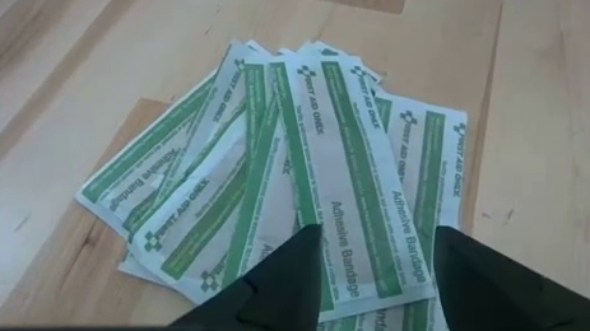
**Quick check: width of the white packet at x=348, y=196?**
1.4 in

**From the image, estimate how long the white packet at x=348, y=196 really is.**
3.6 in

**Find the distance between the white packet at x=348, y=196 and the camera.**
5.4 in

